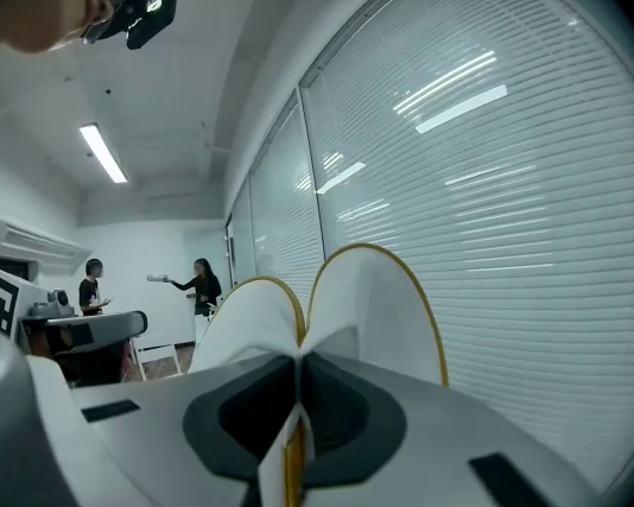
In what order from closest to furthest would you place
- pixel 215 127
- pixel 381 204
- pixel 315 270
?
1. pixel 381 204
2. pixel 315 270
3. pixel 215 127

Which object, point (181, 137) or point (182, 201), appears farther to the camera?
point (182, 201)

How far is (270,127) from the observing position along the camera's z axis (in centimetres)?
120.1

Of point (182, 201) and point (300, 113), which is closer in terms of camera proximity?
point (300, 113)

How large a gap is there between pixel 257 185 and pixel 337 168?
1.076 m

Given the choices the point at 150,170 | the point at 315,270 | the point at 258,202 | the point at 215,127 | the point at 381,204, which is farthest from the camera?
the point at 150,170

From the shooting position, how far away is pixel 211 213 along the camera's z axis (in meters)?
3.280

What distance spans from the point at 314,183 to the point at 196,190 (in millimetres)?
3520

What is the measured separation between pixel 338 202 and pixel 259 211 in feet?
3.260

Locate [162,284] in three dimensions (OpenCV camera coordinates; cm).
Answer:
(-280.4, 52.4, 256.1)

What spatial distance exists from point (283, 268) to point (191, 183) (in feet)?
11.289

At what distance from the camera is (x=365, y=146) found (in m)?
0.578

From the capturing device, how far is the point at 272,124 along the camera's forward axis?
1.161 meters

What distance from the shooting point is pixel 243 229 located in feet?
6.463

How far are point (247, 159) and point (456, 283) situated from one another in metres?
2.056

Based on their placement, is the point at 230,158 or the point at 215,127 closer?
the point at 215,127

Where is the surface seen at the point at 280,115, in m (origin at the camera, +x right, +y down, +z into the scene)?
(-0.237, -0.972, 1.085)

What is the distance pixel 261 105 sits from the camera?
138.1cm

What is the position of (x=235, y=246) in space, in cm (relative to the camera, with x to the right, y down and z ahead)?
(-116.8, -11.3, 242.9)

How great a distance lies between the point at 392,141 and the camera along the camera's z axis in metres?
0.491

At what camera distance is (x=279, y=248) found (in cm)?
117.9

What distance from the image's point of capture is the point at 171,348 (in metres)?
1.199

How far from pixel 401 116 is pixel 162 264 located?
3806 millimetres
